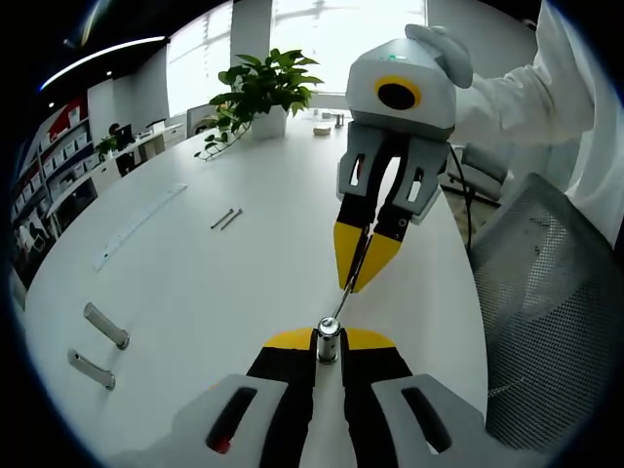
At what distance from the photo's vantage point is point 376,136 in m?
0.140

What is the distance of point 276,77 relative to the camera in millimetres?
533

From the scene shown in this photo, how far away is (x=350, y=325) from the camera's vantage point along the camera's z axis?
17.8cm

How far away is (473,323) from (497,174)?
75.68 inches

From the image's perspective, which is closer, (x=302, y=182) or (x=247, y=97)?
(x=302, y=182)

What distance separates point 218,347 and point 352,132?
21.9cm

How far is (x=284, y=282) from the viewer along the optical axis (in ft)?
0.701

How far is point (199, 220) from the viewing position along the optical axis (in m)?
0.294

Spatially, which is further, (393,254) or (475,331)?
(475,331)

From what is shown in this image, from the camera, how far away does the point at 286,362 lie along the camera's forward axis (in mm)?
72

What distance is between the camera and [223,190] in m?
0.369

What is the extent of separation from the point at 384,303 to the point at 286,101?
2.151 feet

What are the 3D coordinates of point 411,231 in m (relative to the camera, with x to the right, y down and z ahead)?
(0.127, -0.009, 0.285)

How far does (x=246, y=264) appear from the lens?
0.230 metres

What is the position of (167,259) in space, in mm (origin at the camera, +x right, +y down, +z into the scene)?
(-222, 31, 226)

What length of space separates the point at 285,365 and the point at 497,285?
10.55 inches

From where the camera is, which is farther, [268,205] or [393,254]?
[268,205]

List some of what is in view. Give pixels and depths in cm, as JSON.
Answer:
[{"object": "cylindrical metal pin", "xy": [329, 341], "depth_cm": 11.7}]
